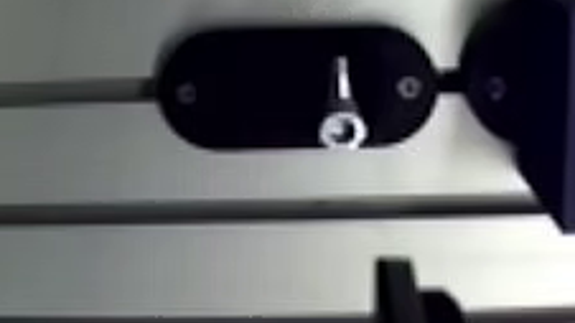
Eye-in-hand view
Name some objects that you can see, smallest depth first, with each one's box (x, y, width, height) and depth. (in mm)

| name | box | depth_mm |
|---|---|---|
| silver metal peg | [318, 56, 51, 94] | 327 |
| black oval plate | [155, 25, 283, 125] | 355 |

